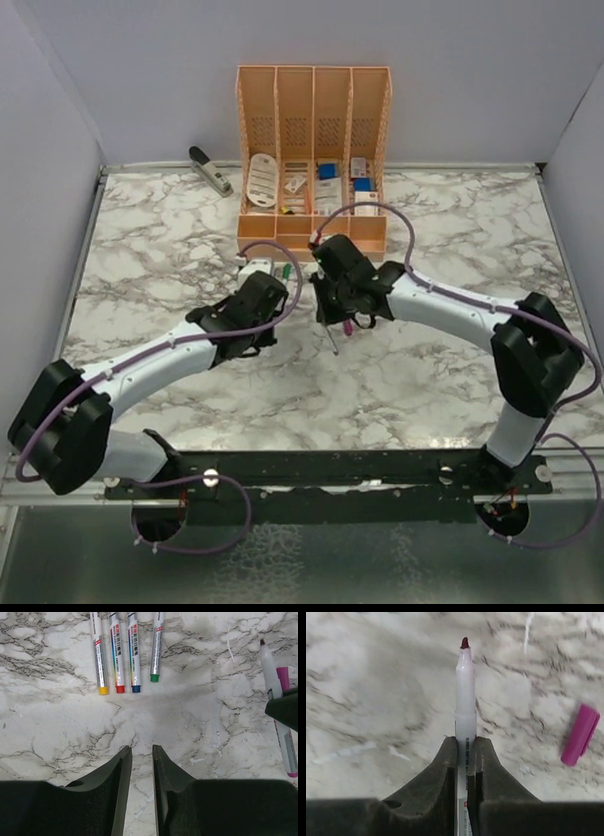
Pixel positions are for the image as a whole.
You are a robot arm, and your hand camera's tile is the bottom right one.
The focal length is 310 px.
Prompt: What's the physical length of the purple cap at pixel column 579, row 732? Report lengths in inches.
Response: It comes to about 1.6 inches.

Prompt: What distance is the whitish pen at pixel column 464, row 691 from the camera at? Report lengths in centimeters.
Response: About 13.0 centimeters from the camera.

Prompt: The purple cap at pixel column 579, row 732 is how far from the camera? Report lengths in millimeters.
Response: Somewhere near 197 millimeters.

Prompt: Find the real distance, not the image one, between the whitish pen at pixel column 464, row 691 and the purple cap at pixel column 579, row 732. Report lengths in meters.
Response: Looks like 0.099 meters.

